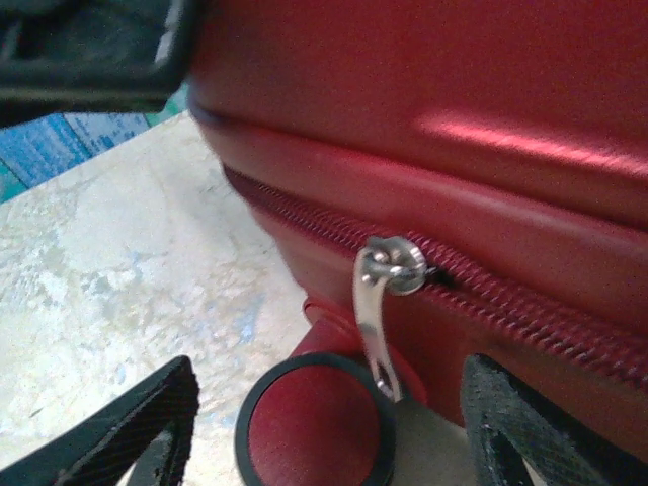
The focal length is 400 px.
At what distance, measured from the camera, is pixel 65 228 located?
34.6 centimetres

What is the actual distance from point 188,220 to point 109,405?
259 millimetres

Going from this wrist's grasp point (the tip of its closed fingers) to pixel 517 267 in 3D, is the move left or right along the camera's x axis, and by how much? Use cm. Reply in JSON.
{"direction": "right", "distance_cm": 3.6}

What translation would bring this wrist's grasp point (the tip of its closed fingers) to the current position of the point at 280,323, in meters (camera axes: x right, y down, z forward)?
(-0.026, 0.015, 0.131)

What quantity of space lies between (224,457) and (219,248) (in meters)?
0.142

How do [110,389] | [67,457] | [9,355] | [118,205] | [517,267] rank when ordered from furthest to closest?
[118,205] > [9,355] > [110,389] > [517,267] > [67,457]

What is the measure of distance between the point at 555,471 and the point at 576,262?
0.033 m

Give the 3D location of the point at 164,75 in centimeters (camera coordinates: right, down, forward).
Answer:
(-2.0, -2.0, 4.9)

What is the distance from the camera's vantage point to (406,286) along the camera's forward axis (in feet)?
0.294

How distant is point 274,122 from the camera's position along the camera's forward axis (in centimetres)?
9.8

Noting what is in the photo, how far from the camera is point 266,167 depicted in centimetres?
10.7

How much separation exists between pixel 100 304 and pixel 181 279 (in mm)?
59

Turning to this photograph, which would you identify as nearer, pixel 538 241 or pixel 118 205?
pixel 538 241

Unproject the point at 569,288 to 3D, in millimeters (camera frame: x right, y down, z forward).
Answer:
(45, 9, 73)

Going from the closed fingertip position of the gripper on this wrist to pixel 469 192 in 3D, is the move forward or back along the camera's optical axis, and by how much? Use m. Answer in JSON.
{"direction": "back", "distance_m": 0.021}

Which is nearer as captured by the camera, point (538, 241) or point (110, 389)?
point (538, 241)

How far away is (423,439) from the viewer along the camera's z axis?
16.9 cm

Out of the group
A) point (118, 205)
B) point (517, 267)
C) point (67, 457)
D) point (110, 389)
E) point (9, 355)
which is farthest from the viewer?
point (118, 205)

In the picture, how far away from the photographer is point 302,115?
9.1cm

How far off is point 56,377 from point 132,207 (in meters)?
0.158

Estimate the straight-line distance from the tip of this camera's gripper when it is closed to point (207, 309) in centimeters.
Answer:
16.8

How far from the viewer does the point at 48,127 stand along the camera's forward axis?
45.3 cm

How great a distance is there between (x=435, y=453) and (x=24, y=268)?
0.332m

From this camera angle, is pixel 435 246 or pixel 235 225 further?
pixel 235 225

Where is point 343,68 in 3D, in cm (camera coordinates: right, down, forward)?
(0.4, -3.3, 7.6)

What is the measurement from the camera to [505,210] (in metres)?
0.071

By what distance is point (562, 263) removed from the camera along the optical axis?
0.230 ft
